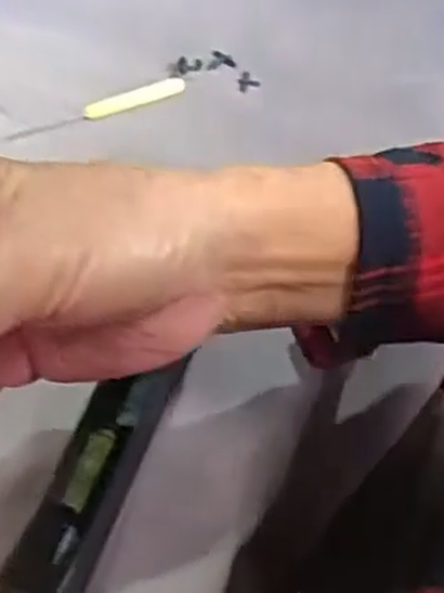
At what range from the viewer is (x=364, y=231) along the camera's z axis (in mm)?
266

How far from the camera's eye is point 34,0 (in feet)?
1.764

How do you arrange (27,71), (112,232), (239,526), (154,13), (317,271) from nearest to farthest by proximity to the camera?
(112,232) < (317,271) < (239,526) < (27,71) < (154,13)

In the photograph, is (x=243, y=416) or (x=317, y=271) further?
(x=243, y=416)

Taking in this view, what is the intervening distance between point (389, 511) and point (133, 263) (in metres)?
0.297

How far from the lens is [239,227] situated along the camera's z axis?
0.239 m

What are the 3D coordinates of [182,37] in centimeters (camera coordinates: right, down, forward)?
(-2.8, -18.1, 56.4)

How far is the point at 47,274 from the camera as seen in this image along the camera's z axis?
8.00 inches

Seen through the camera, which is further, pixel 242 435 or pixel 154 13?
pixel 154 13

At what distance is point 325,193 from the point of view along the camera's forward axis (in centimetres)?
26.0

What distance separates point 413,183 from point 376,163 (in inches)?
0.58

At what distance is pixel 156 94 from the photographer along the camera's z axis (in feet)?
1.602

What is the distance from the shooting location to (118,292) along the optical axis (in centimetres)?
21.4

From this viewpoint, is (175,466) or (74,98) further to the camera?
(74,98)

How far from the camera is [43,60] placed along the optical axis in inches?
19.76

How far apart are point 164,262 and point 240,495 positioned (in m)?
0.148

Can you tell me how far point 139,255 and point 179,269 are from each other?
13mm

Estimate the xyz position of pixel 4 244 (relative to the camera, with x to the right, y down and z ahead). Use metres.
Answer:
(-0.055, -0.013, 0.202)

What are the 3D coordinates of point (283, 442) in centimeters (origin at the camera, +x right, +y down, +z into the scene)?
(2.6, 6.2, 33.9)

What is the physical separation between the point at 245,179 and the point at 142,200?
0.040 meters

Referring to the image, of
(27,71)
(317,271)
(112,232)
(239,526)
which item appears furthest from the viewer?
(27,71)

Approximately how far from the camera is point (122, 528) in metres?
0.324

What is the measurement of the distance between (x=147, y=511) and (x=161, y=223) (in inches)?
5.98
